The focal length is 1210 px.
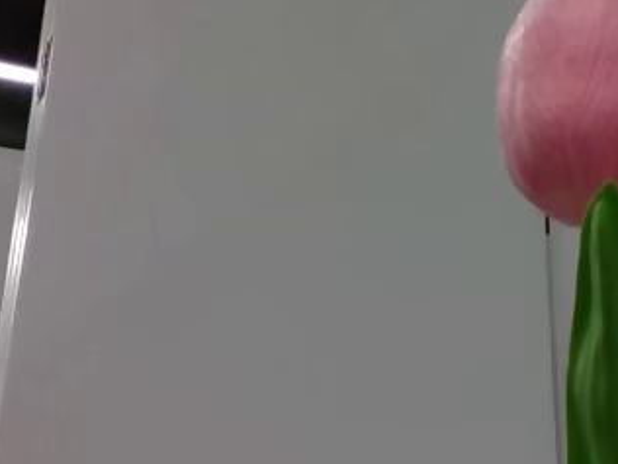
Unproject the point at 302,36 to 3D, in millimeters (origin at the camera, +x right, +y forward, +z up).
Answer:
(-5, 869, 141)

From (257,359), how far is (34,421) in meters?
0.149

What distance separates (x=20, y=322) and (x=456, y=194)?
1.085ft

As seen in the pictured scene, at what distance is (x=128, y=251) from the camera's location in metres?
0.769

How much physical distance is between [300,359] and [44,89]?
9.55 inches

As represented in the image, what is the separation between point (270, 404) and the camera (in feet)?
2.570

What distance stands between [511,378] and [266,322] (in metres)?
0.188

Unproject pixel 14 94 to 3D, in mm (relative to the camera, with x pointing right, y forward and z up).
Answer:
(-1142, 4703, 533)

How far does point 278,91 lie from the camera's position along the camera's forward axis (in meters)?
0.847

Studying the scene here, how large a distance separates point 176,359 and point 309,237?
0.423ft

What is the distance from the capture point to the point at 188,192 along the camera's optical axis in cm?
79.8

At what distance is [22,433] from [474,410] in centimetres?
31.1

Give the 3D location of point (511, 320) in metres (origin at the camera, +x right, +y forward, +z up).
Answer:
(0.145, 0.877, -0.063)

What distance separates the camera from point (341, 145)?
856 millimetres

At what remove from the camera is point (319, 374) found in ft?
2.637

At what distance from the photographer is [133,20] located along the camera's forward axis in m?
0.817

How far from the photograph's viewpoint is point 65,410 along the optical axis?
0.725 meters

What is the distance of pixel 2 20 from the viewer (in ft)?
15.904
